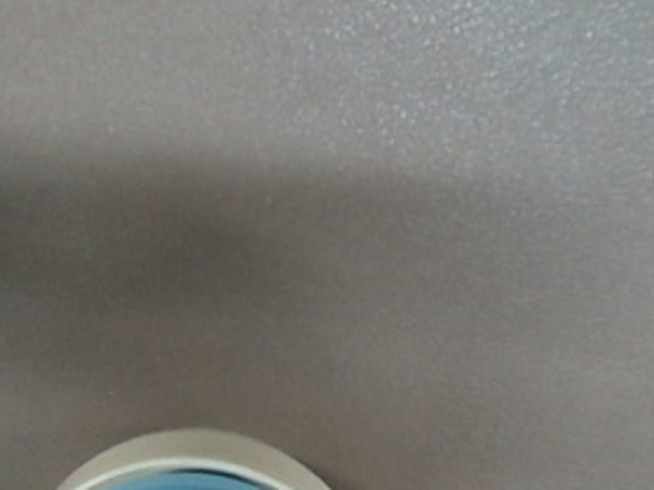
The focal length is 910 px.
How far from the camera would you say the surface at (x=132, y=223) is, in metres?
Maybe 0.139 m.
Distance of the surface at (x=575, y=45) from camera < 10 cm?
No
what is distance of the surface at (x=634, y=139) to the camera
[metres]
That's 0.140 m.
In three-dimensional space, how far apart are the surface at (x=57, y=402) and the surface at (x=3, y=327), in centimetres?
I get 1.5 cm.
